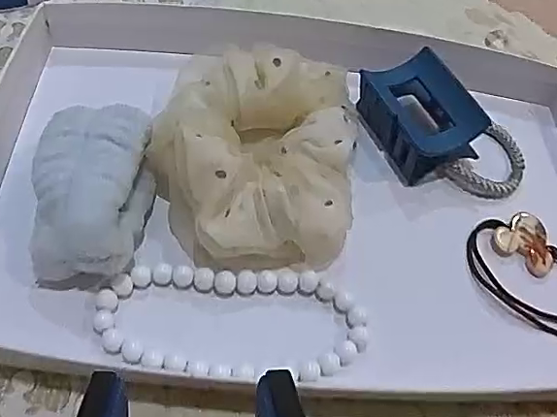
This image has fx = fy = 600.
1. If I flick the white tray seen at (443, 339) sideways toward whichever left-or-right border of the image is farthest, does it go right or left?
left
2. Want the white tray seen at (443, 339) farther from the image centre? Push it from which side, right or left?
left
